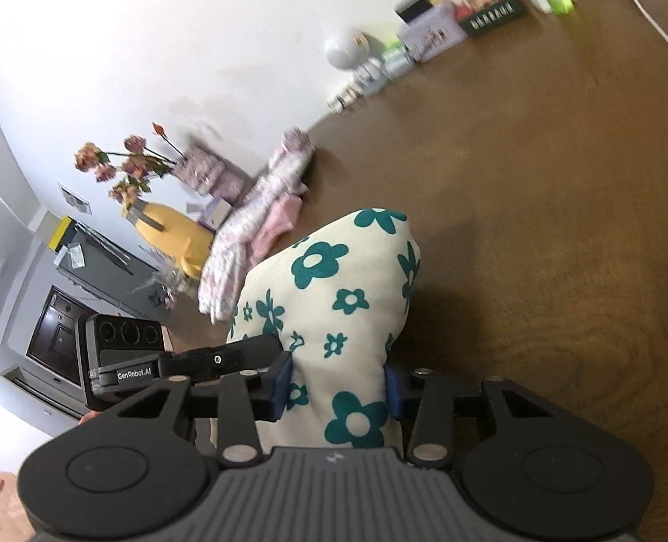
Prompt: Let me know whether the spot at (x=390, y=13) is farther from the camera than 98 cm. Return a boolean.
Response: False

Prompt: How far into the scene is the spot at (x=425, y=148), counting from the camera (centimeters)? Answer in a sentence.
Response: Measured from the camera, the spot at (x=425, y=148) is 30.6 cm away.

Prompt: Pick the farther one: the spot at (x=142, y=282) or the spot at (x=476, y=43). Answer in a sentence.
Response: In this photo, of the spot at (x=142, y=282) and the spot at (x=476, y=43), the more distant one is the spot at (x=142, y=282).

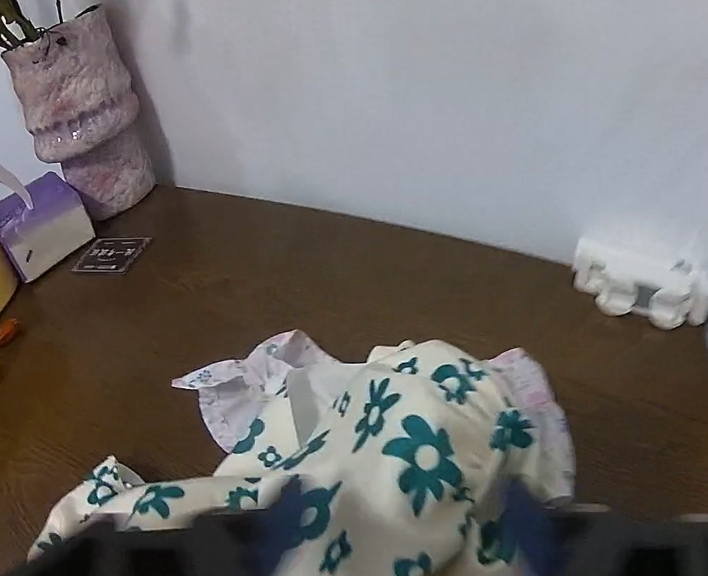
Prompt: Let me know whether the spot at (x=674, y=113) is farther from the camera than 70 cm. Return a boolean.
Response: False

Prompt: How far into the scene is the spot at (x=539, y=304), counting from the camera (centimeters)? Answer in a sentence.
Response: Measured from the camera, the spot at (x=539, y=304) is 37.4 cm away.

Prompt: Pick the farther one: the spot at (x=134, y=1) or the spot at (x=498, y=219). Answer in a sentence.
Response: In this photo, of the spot at (x=134, y=1) and the spot at (x=498, y=219), the more distant one is the spot at (x=134, y=1).

